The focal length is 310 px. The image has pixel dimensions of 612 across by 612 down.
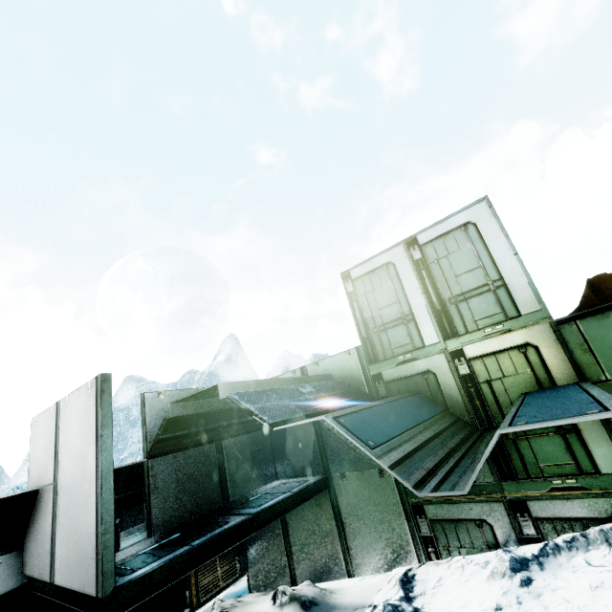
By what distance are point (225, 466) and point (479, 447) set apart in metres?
5.69

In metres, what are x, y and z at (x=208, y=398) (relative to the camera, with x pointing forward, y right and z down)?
(6.51, -2.07, 1.96)

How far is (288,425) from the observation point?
408 centimetres

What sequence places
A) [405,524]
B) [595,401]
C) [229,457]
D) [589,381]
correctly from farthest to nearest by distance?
[229,457]
[405,524]
[589,381]
[595,401]

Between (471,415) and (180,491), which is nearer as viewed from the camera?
(471,415)

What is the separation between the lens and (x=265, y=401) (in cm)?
501

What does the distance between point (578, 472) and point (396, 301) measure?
4.14m

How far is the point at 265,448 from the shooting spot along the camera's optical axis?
8.48 meters

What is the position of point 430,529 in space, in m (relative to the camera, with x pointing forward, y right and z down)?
(5.97, 2.43, 4.36)

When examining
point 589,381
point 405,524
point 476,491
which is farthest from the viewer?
point 405,524

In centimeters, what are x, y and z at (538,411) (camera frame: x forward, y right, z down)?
(310, 236, 107)

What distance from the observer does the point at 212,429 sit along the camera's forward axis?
7035 millimetres

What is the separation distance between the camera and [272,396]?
529 centimetres

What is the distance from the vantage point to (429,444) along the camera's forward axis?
13.7 feet

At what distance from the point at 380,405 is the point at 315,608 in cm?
420

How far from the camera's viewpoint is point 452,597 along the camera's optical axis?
456 cm

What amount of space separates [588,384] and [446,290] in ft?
9.07

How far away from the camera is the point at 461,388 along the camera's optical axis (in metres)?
5.95

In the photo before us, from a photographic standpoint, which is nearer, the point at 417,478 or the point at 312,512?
the point at 417,478

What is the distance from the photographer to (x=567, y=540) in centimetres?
455

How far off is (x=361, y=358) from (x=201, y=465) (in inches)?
174

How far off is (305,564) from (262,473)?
231cm

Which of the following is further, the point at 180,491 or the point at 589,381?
the point at 180,491
